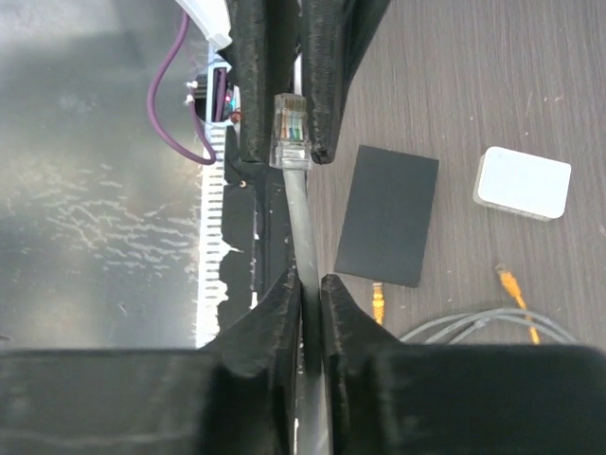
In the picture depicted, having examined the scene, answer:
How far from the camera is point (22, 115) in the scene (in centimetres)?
57.0

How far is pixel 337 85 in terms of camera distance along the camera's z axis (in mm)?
113

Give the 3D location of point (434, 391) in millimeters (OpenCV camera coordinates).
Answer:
(11, 13, 32)

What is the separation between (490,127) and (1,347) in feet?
2.214

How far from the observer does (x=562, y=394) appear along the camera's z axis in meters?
0.031

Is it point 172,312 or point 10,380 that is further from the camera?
point 172,312

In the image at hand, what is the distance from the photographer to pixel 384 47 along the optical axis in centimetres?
55.3

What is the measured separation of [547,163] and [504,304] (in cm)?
18.0

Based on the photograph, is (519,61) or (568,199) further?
(519,61)

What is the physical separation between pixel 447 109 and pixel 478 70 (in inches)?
2.81

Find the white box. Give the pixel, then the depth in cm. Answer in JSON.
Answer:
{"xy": [524, 182], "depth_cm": 48.3}

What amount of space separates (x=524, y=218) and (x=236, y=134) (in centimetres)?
37.9

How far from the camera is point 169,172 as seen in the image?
1.766 feet

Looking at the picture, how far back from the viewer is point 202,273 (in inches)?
20.13

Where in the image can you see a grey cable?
[299,213]

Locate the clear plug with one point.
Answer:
(290, 128)

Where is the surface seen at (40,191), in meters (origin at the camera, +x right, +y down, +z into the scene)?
(-0.343, -0.046, 0.547)

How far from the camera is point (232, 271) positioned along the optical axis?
1.669 ft

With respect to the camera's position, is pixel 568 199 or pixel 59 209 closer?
pixel 568 199

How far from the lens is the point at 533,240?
0.492m
